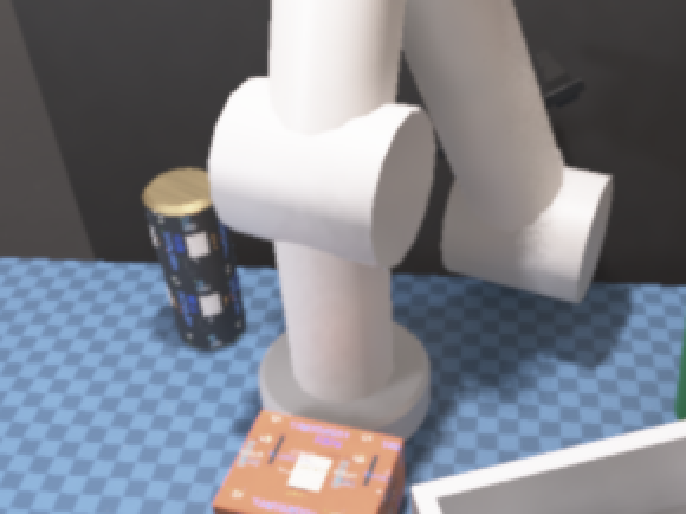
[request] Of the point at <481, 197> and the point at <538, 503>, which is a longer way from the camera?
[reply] The point at <481, 197>.
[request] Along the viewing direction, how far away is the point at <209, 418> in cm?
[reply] 63.2 centimeters.
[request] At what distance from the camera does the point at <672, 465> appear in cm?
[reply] 51.2 centimeters.
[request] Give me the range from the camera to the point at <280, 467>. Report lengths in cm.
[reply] 52.6 centimeters.
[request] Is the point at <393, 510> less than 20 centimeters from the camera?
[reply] Nope.
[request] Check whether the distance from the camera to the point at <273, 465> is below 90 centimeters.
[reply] Yep.
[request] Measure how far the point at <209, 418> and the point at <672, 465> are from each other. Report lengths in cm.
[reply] 31.4 centimeters.
